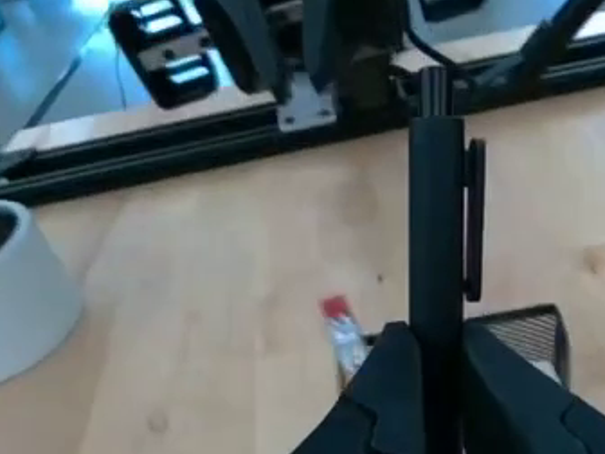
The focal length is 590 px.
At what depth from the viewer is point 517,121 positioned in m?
0.48

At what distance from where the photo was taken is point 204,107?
62.0 centimetres

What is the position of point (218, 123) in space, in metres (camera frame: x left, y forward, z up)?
(0.075, 0.561, 0.096)

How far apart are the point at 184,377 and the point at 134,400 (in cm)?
2.9

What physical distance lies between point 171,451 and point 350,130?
30.7cm

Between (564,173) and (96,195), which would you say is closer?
(564,173)

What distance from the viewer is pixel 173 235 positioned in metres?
0.46

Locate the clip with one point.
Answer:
(476, 222)

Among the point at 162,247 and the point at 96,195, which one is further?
the point at 96,195

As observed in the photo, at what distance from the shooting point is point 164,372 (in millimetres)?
347

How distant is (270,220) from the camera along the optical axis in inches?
17.55

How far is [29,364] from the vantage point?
37.5cm

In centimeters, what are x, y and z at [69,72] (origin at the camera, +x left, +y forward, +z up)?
(119.8, 326.5, 80.3)

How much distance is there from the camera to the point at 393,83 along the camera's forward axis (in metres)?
0.51

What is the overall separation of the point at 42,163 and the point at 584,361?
1.628 ft

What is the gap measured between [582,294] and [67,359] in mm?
310

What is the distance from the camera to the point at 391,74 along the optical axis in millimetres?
501

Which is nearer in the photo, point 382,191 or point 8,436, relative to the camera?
point 8,436
